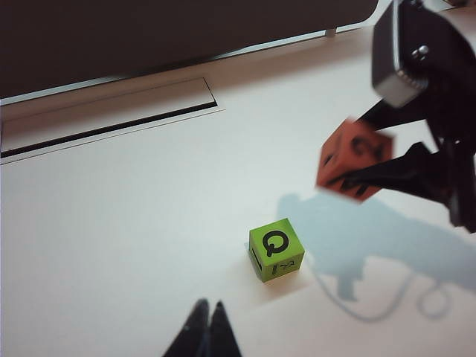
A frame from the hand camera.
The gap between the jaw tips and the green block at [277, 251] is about 314 mm.
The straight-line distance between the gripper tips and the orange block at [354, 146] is 240 mm.
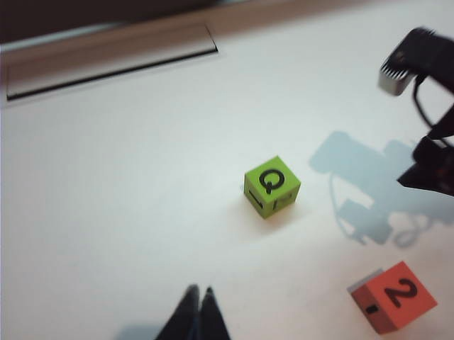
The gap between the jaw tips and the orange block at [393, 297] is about 301 mm.
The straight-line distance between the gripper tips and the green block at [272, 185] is 307 mm.
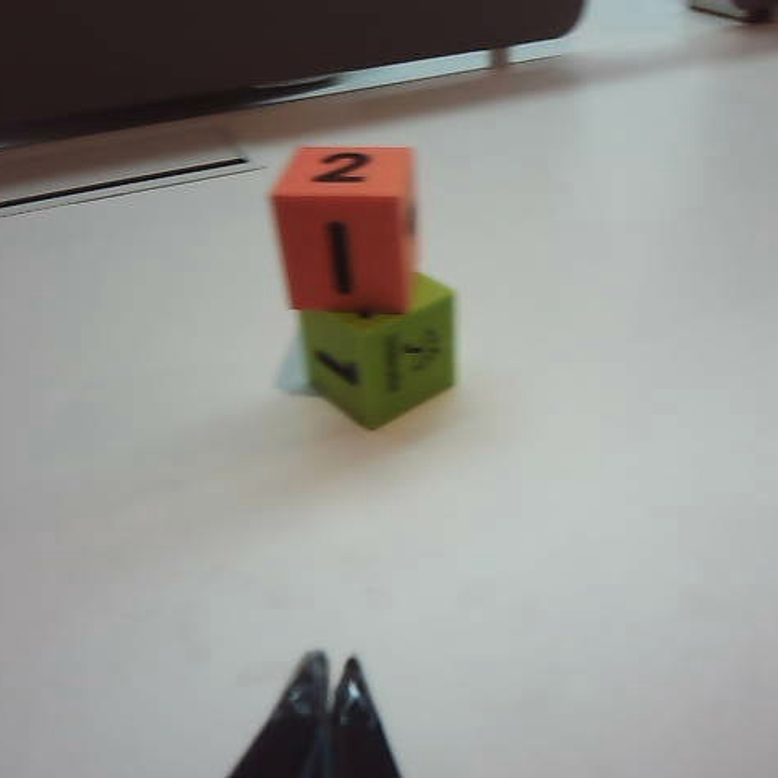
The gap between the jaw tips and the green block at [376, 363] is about 217 mm.
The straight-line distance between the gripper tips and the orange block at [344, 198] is 214 mm.
